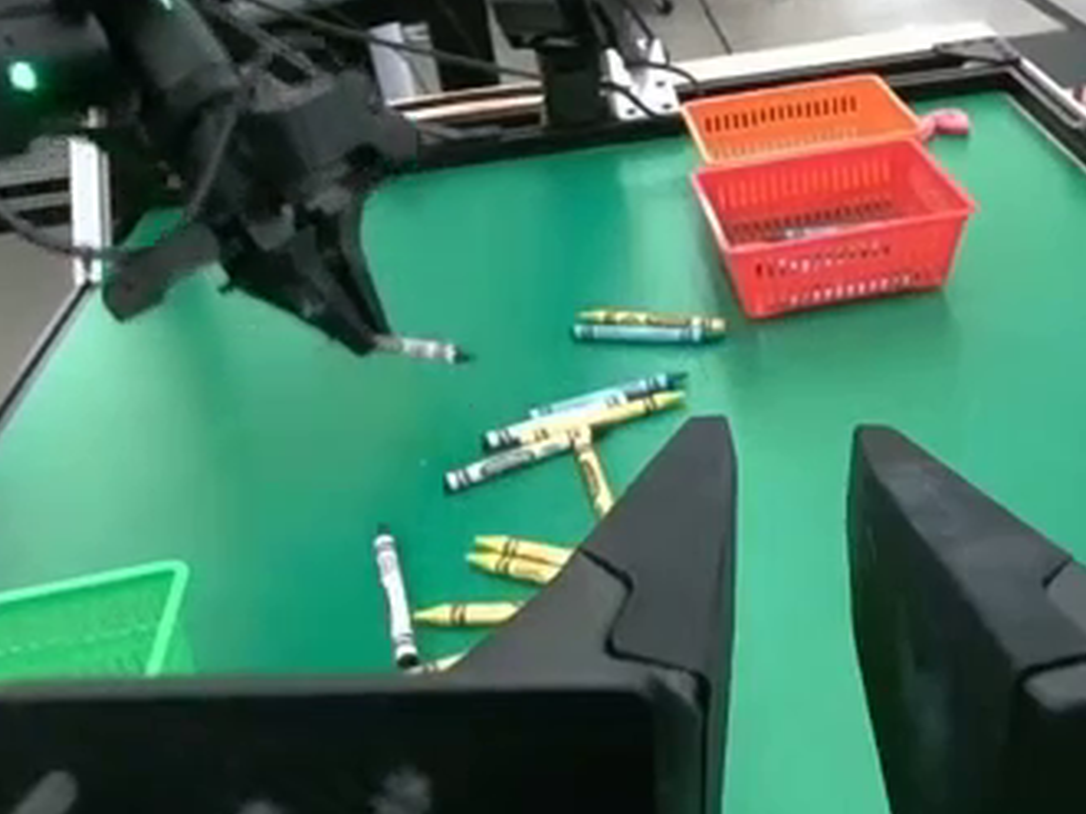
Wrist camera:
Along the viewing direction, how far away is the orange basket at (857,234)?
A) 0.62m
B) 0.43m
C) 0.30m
A
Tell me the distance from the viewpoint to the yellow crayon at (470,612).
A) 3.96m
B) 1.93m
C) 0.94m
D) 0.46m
D
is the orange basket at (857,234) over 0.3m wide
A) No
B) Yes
A
